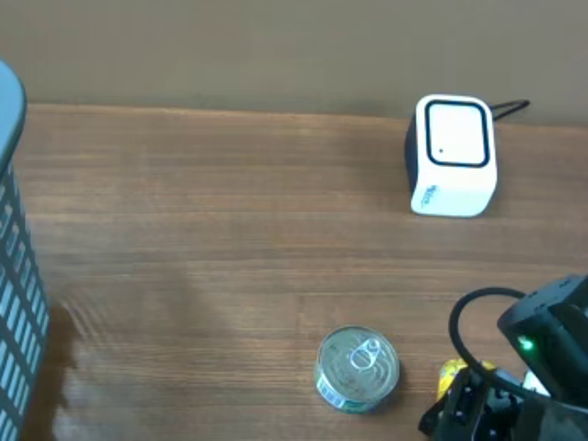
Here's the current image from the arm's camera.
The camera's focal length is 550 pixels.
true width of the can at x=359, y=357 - 76 mm
